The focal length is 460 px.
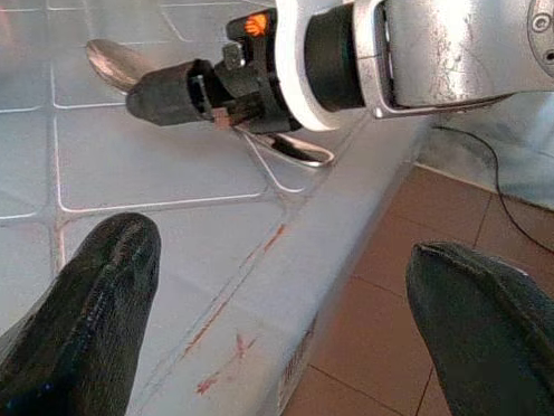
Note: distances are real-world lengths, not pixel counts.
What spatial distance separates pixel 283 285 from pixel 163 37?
0.294m

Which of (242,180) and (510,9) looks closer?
(510,9)

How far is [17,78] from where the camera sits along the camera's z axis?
0.321m

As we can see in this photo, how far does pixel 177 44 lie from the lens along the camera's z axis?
0.383 m

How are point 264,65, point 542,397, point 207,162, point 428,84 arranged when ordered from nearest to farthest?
point 542,397 → point 428,84 → point 264,65 → point 207,162

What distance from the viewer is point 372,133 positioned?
280 mm

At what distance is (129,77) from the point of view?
0.291m

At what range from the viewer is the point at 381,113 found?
194mm

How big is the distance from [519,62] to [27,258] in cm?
20.8

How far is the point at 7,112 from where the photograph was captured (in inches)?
11.21

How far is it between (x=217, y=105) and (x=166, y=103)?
28 millimetres

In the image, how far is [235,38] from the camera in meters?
0.215

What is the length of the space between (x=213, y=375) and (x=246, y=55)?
14.2 cm

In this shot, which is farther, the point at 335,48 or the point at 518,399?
the point at 335,48

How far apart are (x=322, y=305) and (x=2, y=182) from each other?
177 mm

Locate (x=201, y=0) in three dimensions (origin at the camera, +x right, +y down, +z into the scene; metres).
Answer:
(-0.081, -0.222, 0.482)

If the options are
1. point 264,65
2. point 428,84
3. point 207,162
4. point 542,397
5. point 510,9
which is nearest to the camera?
point 542,397

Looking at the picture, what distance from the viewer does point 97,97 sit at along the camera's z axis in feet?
0.987

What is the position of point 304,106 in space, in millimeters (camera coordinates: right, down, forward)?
(12, -46, 207)

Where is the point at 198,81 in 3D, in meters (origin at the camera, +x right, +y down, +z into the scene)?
(-0.039, -0.063, 0.223)

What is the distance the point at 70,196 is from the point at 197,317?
0.101m

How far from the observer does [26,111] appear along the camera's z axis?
28.5 cm
